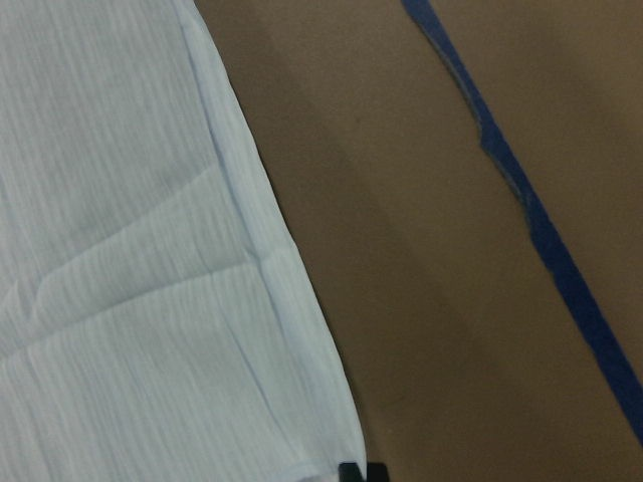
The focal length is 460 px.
Q1. Which is at less depth: the spot at <17, 76> or the spot at <352, 289>? Return JSON.
A1. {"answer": "spot at <352, 289>"}

Q2. Can you tell if the spot at <376, 375> is more than 110 mm away from the camera? Return JSON.
A2. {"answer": true}

Q3. Estimate depth: the spot at <15, 143>. [millimeters] Return JSON.
A3. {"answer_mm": 235}

Q4. Find out if the spot at <270, 400> is farther than 350 mm from the camera
Return JSON.
A4. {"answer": false}

Q5. What distance is the spot at <296, 146> from the camera at in millimeters? Return JSON.
A5. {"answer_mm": 206}

Q6. Please report the distance between the lens and the spot at <432, 32>. [millimeters] Return JSON.
A6. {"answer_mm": 197}

